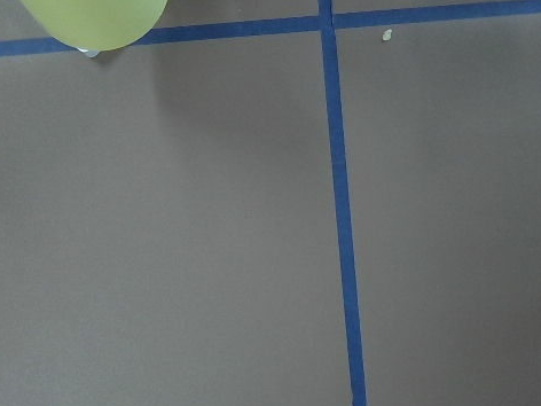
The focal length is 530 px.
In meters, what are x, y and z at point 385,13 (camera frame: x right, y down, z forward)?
(0.077, -0.127, 0.359)

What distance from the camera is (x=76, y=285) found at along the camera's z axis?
0.359 m

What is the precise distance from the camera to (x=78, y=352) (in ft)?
1.182

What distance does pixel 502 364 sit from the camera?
36.5 centimetres

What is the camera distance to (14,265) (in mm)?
358

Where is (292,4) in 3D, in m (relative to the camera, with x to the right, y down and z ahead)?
(0.015, -0.132, 0.358)

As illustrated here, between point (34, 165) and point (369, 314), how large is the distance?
246 millimetres

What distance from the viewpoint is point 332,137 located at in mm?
360

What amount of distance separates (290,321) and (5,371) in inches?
7.71

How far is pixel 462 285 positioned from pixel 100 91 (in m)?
0.277

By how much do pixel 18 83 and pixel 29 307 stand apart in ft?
0.489

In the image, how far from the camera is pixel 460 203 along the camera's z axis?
362 millimetres

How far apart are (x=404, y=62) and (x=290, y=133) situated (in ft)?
0.295

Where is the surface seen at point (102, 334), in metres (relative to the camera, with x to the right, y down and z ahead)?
(-0.114, 0.089, 0.360)

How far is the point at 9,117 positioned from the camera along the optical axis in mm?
356

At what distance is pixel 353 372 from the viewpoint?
364 millimetres

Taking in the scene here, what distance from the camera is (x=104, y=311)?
36.0 cm

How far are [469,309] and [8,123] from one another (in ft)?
1.097
